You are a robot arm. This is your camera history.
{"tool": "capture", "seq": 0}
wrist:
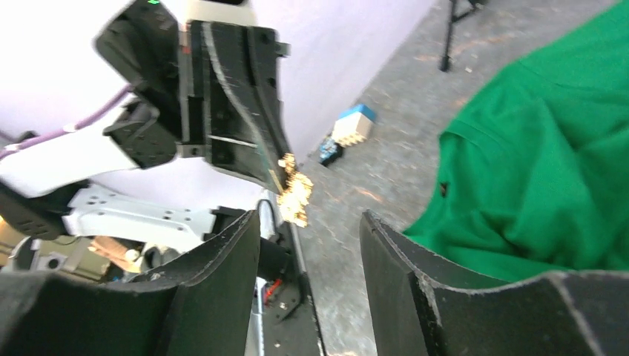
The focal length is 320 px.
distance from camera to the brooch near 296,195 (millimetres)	178
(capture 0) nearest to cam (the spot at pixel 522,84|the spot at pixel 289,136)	spot at pixel 522,84
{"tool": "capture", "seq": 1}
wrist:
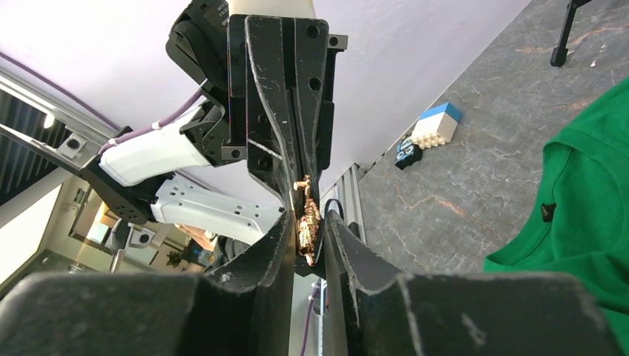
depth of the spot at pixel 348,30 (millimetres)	617
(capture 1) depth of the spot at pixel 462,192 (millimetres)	420
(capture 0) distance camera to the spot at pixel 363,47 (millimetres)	683
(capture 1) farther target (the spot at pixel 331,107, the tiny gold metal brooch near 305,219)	spot at pixel 331,107
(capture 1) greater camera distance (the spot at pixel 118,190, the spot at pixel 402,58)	spot at pixel 402,58
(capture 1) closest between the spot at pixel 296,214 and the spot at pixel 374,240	spot at pixel 296,214
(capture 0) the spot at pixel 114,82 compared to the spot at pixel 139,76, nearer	spot at pixel 139,76
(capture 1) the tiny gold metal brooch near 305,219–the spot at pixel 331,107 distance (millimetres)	106
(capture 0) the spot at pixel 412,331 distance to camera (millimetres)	72
